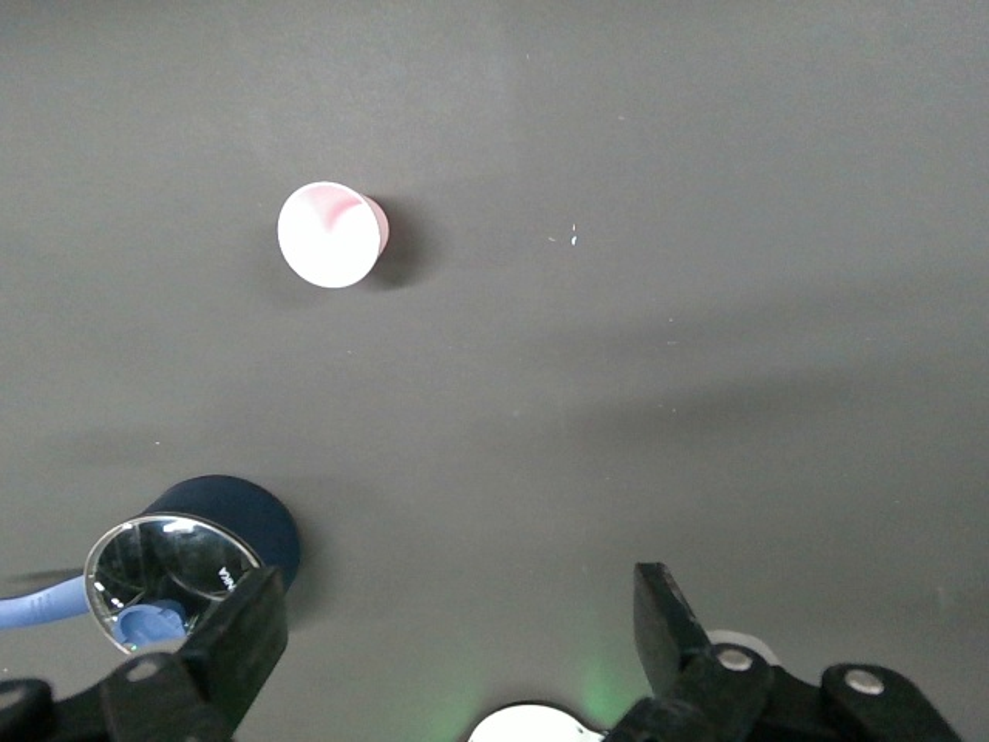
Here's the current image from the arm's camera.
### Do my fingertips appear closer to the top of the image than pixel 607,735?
yes

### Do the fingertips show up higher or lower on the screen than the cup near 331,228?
lower

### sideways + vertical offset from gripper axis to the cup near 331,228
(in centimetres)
13.3 left / 15.8 up

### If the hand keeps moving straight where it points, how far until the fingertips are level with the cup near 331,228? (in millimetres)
358

